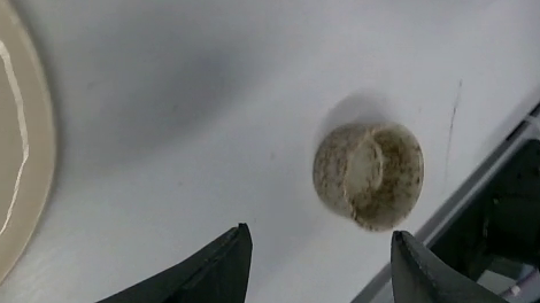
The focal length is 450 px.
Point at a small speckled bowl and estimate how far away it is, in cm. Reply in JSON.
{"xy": [368, 164], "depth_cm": 32.8}
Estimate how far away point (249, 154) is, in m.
0.274
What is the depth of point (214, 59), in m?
0.250
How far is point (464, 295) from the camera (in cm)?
9.0
